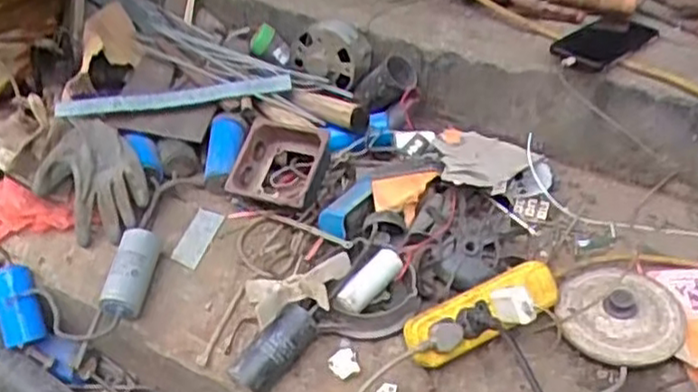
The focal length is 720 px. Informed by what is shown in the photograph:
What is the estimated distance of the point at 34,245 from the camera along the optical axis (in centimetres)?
101.0

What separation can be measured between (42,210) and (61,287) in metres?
0.134

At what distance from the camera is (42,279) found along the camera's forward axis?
980 millimetres

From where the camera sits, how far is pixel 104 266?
96.7cm

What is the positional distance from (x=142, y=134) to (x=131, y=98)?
5.7 centimetres

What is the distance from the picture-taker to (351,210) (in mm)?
957

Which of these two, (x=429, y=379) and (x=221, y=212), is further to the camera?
(x=221, y=212)

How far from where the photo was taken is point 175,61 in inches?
48.53

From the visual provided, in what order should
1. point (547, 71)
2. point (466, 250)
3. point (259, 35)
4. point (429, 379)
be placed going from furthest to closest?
1. point (259, 35)
2. point (547, 71)
3. point (466, 250)
4. point (429, 379)

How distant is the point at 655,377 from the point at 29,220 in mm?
846

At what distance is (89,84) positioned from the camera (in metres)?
1.160

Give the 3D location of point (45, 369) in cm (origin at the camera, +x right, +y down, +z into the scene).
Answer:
(-39.9, 22.9, 94.4)

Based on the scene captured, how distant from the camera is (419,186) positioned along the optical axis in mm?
962

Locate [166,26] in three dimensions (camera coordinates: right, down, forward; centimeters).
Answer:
(-33.1, -30.8, 130.6)

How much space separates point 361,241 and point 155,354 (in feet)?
0.979

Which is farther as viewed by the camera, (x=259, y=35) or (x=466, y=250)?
(x=259, y=35)

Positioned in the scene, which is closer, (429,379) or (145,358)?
(429,379)

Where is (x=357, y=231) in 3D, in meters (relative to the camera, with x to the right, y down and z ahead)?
(0.011, 0.048, 0.959)

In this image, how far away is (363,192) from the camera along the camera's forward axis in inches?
38.72

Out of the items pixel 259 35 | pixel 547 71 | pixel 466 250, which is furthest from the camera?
pixel 259 35

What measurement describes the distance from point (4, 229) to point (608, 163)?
87.0 cm

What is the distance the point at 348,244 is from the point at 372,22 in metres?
0.519

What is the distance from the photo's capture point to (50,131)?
3.424 feet
